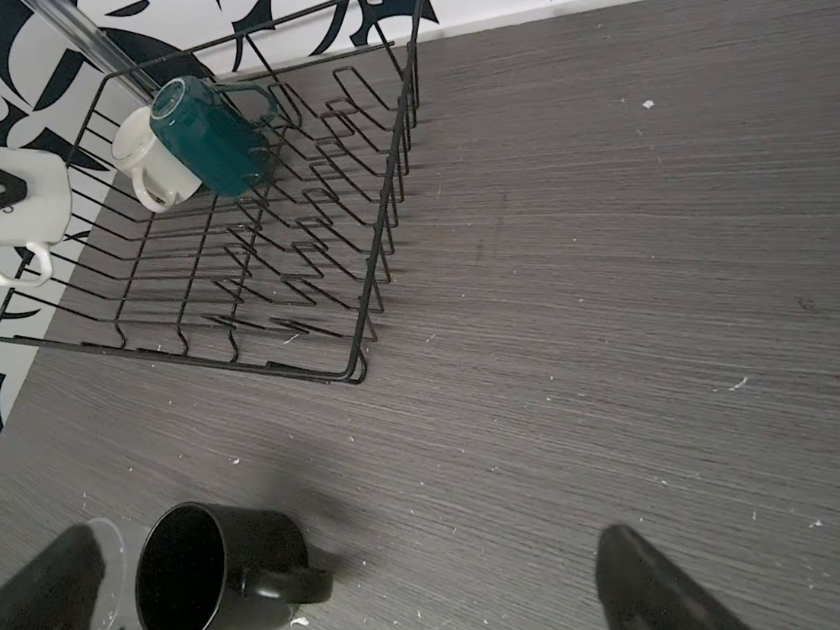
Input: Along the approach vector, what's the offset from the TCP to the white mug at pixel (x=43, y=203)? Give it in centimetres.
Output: About 34.3 cm, forward only.
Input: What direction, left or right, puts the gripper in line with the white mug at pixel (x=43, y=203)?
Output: Going by the photo, left.
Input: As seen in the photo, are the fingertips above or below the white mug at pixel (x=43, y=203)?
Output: In the photo, the fingertips are below the white mug at pixel (x=43, y=203).
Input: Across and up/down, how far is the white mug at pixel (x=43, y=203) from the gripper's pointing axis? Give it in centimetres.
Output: It's 27.2 cm left and 6.8 cm down in the gripper's frame.
